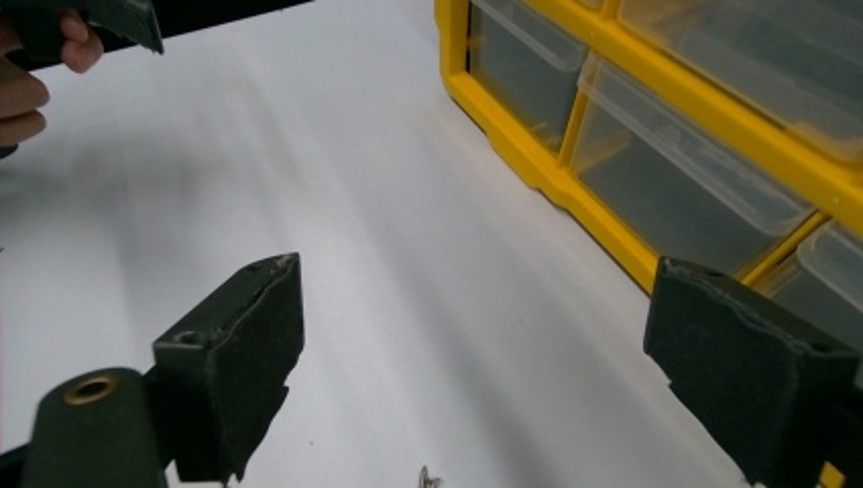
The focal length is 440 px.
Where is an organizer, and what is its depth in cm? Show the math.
Pixel: (711, 212)
Opposite edges: (582, 120), (766, 251)
Apparent span = sqrt((766 - 582)^2 + (251 - 120)^2) = 226 px
Physical span ≈ 11.1 cm
Depth = focal length * physical span / apparent span = 440 * 11.1 / 226 = 21.6 cm
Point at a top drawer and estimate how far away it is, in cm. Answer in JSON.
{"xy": [778, 47], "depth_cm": 15.2}
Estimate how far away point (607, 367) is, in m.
0.233
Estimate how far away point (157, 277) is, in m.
0.274
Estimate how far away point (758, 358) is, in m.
0.069
